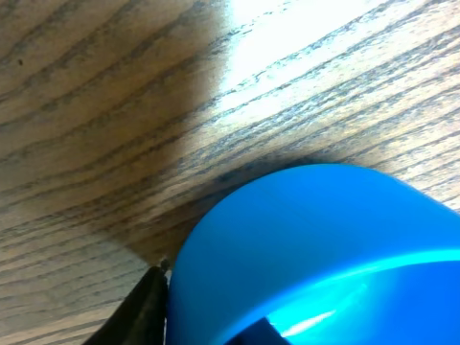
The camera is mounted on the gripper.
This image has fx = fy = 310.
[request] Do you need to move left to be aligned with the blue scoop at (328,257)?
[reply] no
